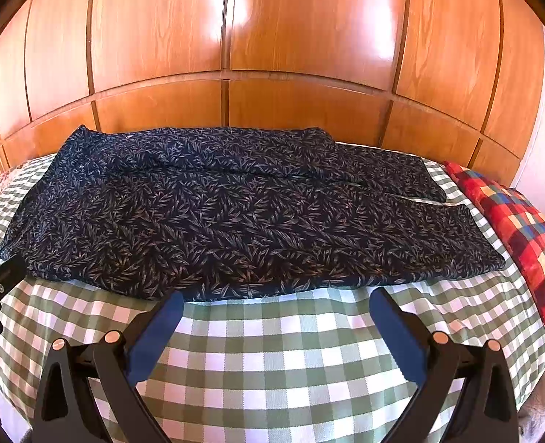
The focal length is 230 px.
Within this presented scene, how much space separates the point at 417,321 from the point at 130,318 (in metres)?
0.201

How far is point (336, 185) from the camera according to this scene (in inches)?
12.30

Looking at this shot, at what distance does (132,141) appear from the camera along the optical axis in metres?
0.402

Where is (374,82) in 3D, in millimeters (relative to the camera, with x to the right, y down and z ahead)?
(243, -334, 422)

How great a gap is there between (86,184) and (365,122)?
0.629 m

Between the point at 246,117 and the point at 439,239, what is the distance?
47.3 cm

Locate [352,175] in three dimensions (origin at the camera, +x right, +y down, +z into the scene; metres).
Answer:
(0.121, -0.070, 0.321)

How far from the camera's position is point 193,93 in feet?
1.484

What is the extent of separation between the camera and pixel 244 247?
0.721 feet

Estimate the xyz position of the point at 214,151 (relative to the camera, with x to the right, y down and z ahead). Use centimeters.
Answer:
(-8.6, -10.4, 31.4)

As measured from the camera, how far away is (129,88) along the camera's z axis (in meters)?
0.422

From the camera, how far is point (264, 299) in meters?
0.184

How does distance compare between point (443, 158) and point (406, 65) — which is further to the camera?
point (443, 158)

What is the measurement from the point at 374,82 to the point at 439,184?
0.281 m

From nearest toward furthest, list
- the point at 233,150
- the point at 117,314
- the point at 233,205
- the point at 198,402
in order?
the point at 198,402
the point at 117,314
the point at 233,205
the point at 233,150

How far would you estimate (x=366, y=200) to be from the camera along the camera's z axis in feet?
0.944

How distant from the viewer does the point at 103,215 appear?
9.49 inches

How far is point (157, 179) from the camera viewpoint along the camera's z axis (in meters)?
0.299

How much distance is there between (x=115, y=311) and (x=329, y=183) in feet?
1.004

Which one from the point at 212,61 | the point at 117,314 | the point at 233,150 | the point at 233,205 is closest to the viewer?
the point at 117,314

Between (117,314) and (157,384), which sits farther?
(117,314)

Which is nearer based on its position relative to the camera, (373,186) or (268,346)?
(268,346)

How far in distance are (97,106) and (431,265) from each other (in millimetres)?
822
